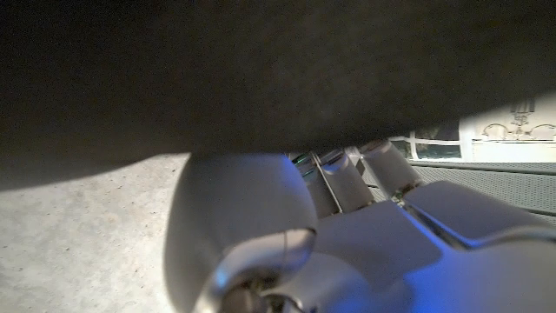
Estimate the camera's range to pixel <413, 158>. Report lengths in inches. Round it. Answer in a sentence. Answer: From the viewpoint of this photo, pixel <413, 158> is 19in away.
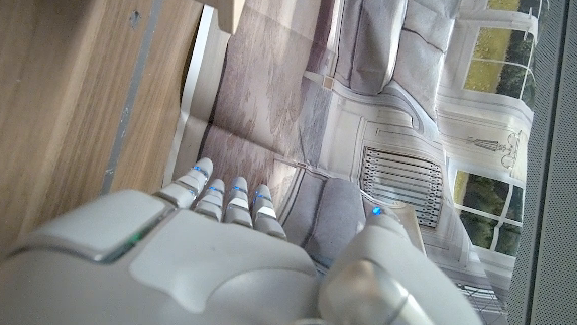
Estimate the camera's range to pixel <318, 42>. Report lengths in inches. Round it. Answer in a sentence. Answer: From the viewpoint of this photo, pixel <318, 42> is 20in away.
